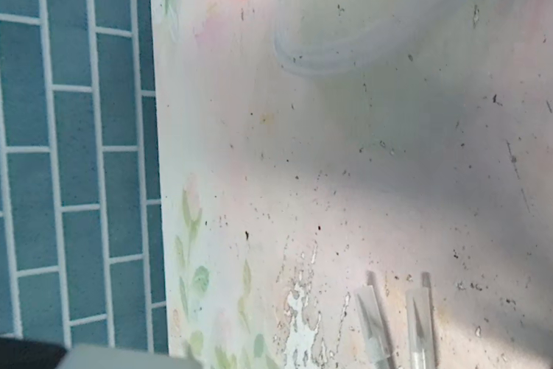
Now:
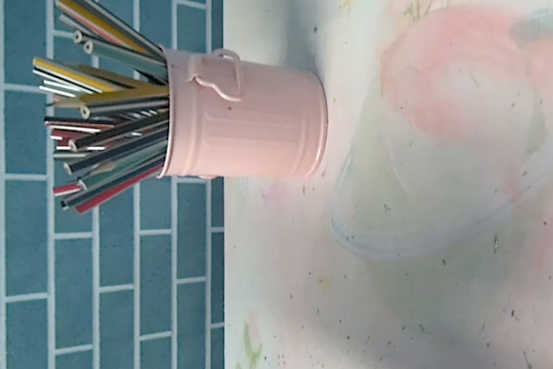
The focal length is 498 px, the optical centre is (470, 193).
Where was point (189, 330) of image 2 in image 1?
[121, 204]
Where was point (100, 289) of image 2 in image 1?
[7, 148]
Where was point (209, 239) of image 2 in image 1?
[139, 102]
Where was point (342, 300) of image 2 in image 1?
[290, 135]
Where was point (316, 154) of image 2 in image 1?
out of view
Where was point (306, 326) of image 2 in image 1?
[250, 176]
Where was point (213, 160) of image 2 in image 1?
out of view
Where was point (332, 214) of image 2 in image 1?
[277, 36]
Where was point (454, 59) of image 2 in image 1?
out of view
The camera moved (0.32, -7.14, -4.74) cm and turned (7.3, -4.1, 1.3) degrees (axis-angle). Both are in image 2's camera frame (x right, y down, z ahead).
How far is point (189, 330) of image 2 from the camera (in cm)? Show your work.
Match in image 1: (121, 204)
Lens distortion: small, but non-square pixels can throw off triangulation
Depth ≈ 66.0 cm
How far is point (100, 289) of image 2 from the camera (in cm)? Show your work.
Match in image 1: (7, 148)
Lens distortion: small, but non-square pixels can throw off triangulation
Depth ≈ 59.1 cm
